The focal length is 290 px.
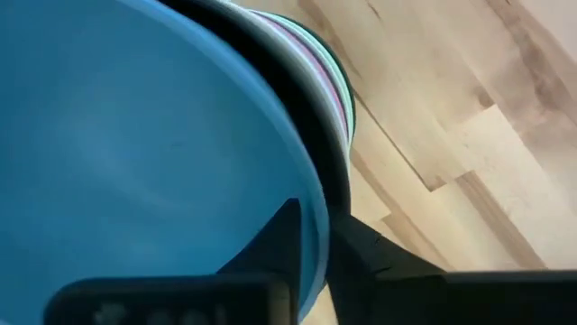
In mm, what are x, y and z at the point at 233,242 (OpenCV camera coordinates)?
(-25, 38, 137)

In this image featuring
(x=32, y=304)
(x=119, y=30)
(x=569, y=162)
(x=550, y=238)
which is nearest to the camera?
(x=119, y=30)

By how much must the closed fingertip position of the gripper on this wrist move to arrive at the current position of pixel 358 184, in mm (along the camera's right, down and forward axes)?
(65, 6, 200)

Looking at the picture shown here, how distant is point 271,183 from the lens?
119 mm

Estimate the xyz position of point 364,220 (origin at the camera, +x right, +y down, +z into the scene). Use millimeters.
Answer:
(86, 65, 324)

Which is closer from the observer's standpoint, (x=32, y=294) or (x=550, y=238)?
(x=32, y=294)

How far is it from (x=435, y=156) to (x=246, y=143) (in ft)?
0.733

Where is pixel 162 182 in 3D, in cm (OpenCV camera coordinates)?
(-5.8, 1.0, 13.8)

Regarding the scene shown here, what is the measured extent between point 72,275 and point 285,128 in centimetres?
13.5

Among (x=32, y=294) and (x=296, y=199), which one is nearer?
(x=296, y=199)

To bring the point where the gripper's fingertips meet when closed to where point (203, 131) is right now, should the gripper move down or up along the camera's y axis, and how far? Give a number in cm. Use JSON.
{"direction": "up", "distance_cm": 3.1}

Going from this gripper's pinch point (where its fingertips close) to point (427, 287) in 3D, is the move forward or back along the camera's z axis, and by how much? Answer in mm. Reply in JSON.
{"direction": "back", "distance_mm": 66}

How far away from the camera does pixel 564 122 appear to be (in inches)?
9.42

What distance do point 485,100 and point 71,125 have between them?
293mm

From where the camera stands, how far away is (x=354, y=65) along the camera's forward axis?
26.7 cm

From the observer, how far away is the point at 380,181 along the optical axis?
30.2 centimetres

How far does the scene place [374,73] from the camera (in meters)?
0.265

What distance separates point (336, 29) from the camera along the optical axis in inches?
10.25

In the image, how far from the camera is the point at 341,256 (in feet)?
0.260

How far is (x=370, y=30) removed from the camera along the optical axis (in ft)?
0.831

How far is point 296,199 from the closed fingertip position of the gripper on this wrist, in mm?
10

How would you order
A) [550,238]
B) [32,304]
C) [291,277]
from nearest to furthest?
1. [291,277]
2. [32,304]
3. [550,238]

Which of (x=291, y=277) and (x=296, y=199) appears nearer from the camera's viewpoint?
(x=291, y=277)

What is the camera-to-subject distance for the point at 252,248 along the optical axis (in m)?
0.067

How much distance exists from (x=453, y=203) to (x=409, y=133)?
0.085 meters

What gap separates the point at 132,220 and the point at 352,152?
0.214m

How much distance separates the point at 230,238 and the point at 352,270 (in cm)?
7.9
